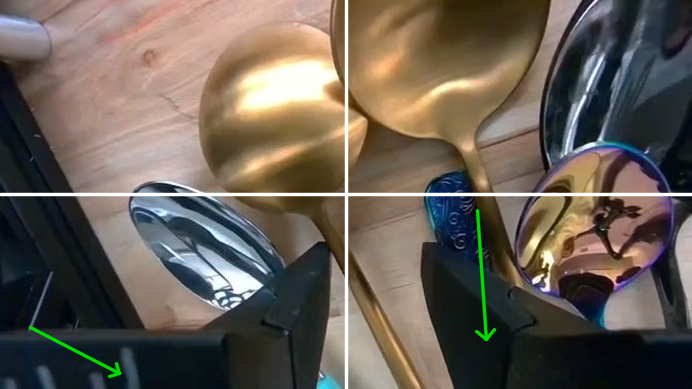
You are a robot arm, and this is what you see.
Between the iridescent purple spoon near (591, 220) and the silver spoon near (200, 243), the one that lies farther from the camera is the silver spoon.
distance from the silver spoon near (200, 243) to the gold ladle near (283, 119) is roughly 2 inches
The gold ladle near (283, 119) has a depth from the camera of 4 inches.
